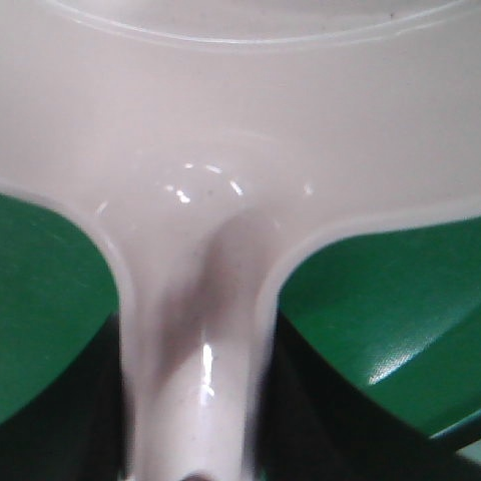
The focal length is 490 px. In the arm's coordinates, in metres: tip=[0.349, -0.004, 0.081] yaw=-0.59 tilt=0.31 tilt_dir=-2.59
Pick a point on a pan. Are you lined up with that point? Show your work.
Pan: at (206, 120)
Going straight down, the gripper lands at: (193, 341)
Gap right in the picture ≈ -0.001 m
Gap up in the picture ≈ 0.045 m
Picture right, in the arm's axes = (cos(yaw), sin(yaw)) = (cos(-0.59), sin(-0.59)) = (0.831, -0.556)
Picture up, in the arm's axes = (-sin(yaw), cos(yaw)) = (0.556, 0.831)
Move = gap right · picture right + gap up · picture up = -0.001 · (0.831, -0.556) + 0.045 · (0.556, 0.831) = (0.024, 0.038) m
Target = tip + move = (0.349, -0.004) + (0.024, 0.038) = (0.373, 0.034) m
Length of the move = √(0.024² + 0.038²) = 0.045 m
Lined up (within 0.02 m)? 0.045 ≥ 0.02, so no
